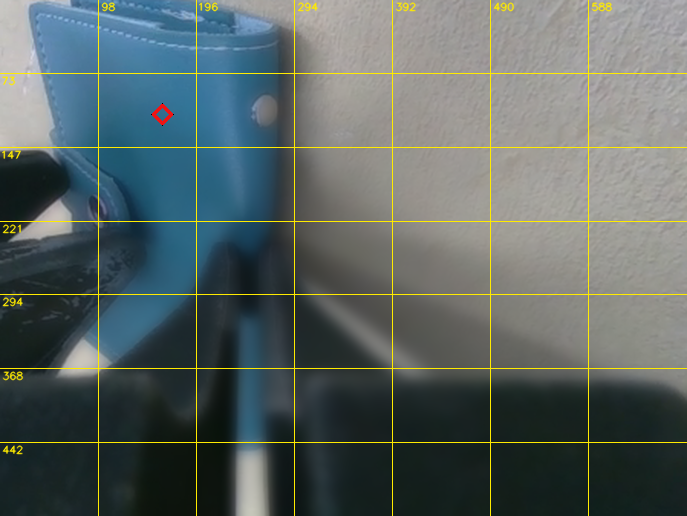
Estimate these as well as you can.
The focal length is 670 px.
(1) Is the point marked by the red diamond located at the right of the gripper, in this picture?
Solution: no
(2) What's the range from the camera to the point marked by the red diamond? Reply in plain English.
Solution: Maybe 146 millimetres.
